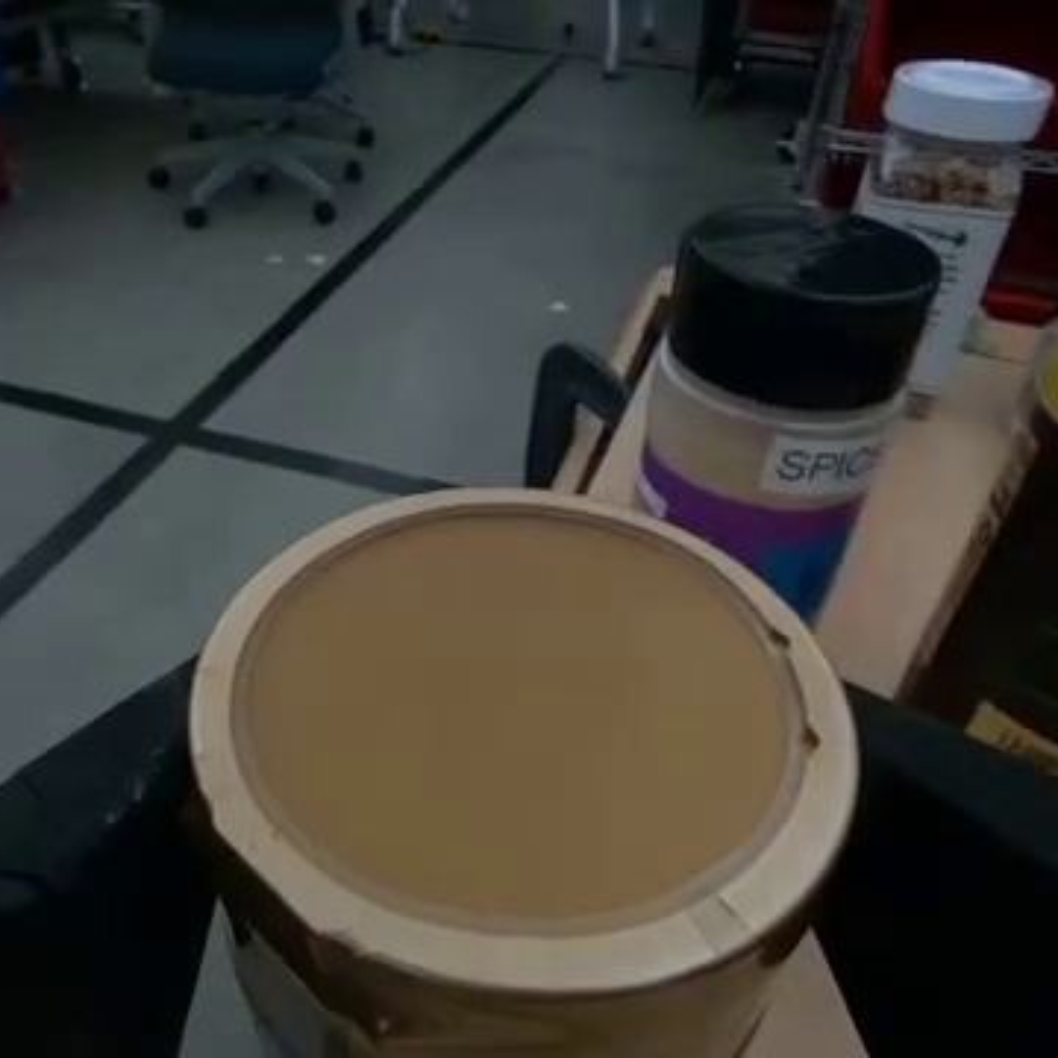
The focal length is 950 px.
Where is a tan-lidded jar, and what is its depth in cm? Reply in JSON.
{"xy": [518, 747], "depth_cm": 8.6}
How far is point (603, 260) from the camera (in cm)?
267.1
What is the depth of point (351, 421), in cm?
201.5
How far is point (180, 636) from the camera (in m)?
1.53
